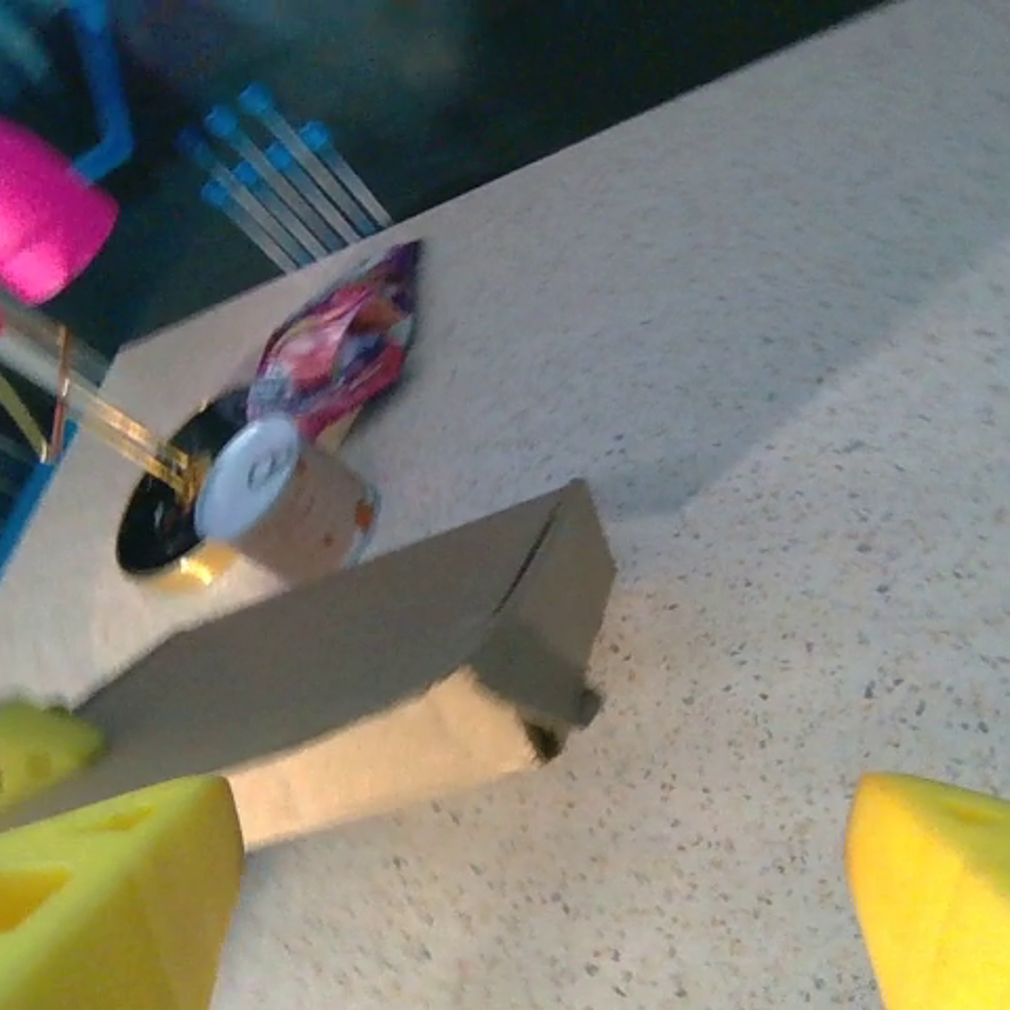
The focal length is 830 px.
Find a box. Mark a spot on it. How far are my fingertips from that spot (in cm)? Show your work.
Where the fingertips would meet: at (541, 819), depth ≈ 9.3 cm
Box: at (407, 678), depth ≈ 19.8 cm
Ahead = object depth − fingertip depth = 19.8 − 9.3 = 10.5 cm
Right of the fingertips ≈ -3.1 cm
Down from the fingertips ≈ 0.5 cm
Distance = √(ahead² + right² + down²) = √(10.5² + (-3.1)² + 0.5²) = 11.0 cm
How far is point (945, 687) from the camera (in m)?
0.254
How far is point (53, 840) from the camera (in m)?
0.075
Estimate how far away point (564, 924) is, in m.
0.282
